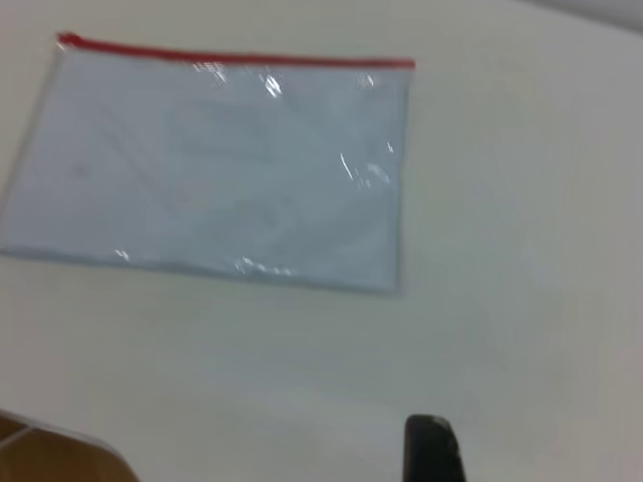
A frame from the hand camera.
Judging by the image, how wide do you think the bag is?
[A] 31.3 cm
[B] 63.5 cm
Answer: [A] 31.3 cm
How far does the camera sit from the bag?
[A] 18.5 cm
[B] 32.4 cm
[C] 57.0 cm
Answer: [C] 57.0 cm
